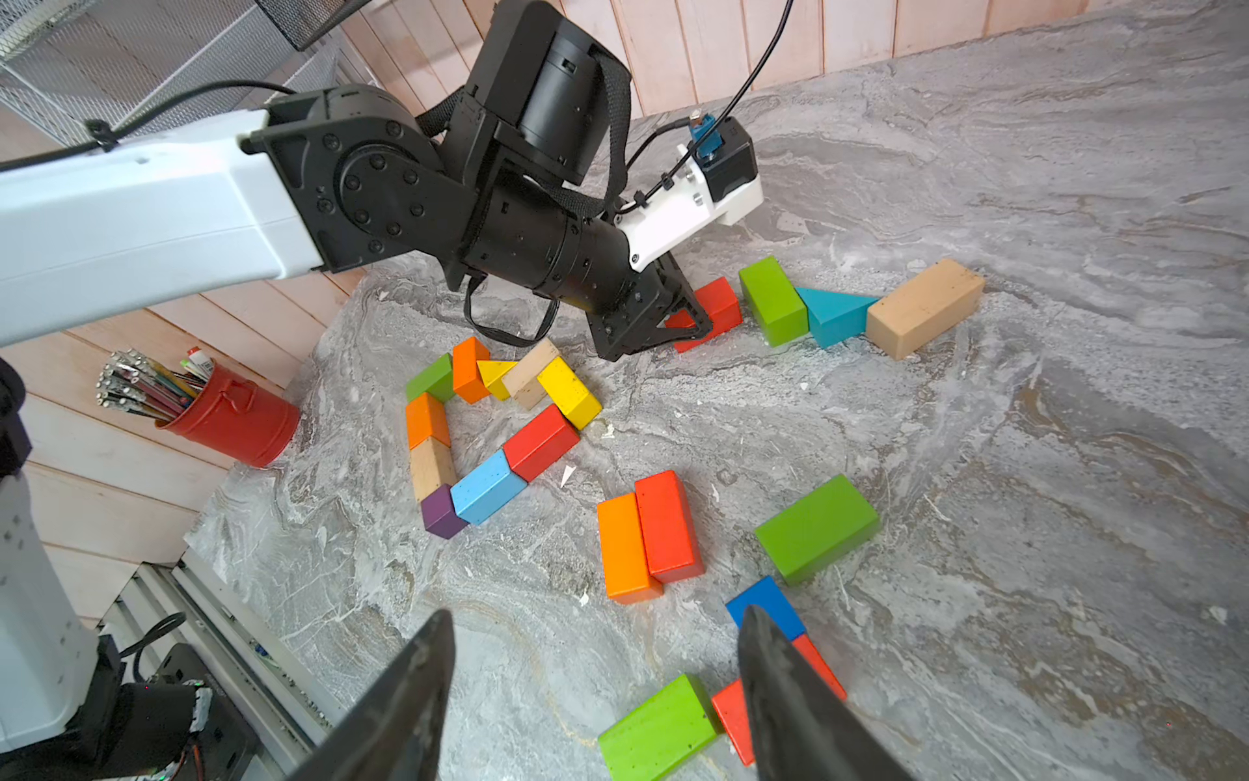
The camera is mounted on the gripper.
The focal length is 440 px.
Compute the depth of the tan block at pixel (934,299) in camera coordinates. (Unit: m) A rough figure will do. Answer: Around 0.28 meters.
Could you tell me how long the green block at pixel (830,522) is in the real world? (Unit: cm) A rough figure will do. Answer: Around 6 centimeters.
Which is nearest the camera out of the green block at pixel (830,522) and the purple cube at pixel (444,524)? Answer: The green block.
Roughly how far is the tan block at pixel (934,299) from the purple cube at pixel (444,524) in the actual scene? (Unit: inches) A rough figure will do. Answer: Around 16 inches.
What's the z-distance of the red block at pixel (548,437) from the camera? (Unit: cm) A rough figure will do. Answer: Around 36 centimeters.
